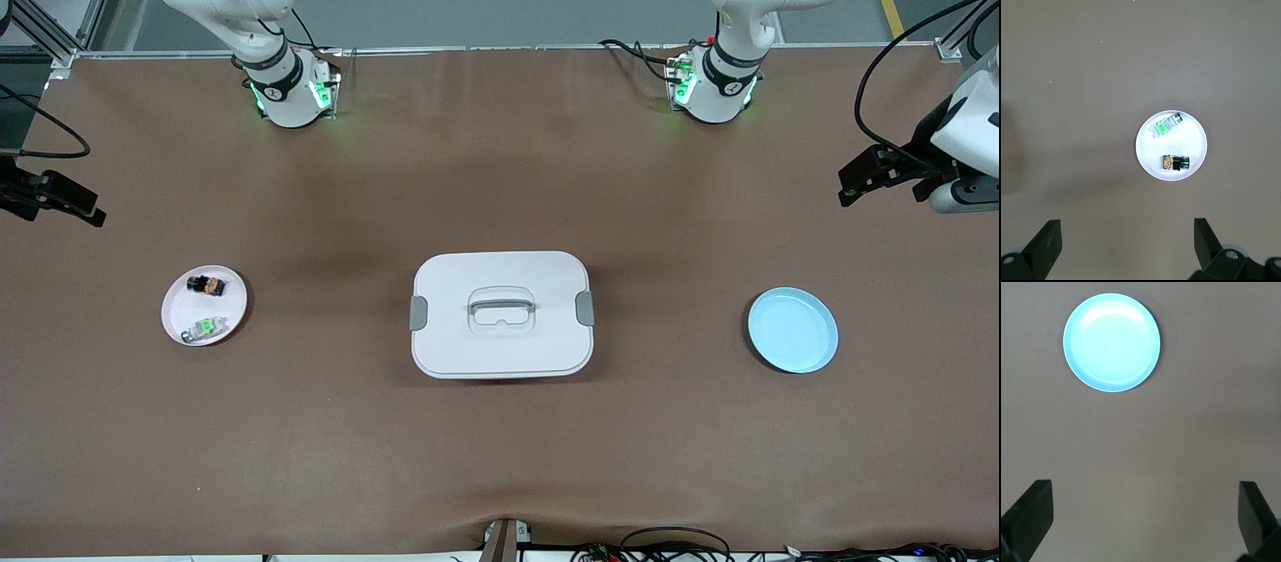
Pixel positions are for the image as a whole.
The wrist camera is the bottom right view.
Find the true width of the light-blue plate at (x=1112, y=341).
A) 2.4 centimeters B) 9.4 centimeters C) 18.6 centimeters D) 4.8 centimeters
C) 18.6 centimeters

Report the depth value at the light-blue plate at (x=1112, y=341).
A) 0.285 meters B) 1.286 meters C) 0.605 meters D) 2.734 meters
C) 0.605 meters

